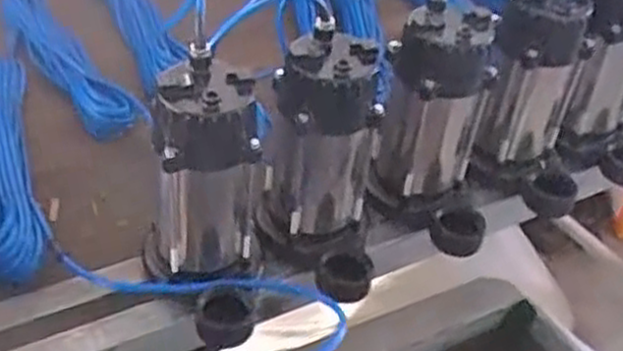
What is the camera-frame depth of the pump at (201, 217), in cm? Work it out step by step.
Edge pixels: (215, 56), (198, 334)
True size parallel to the image plane ≈ 25.4 cm
Apparent size = sqrt((215 - 198)^2 + (334 - 56)^2) = 279 px
Focal length ≈ 780 px
Depth = focal length * true size / apparent size = 780 * 25.4 / 279 = 71.0 cm
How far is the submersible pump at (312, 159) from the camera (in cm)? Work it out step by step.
Edge pixels: (331, 18), (319, 289)
True size parallel to the image plane ≈ 26.5 cm
Apparent size = sqrt((331 - 319)^2 + (289 - 18)^2) = 271 px
Depth = focal length * true size / apparent size = 780 * 26.5 / 271 = 76.3 cm
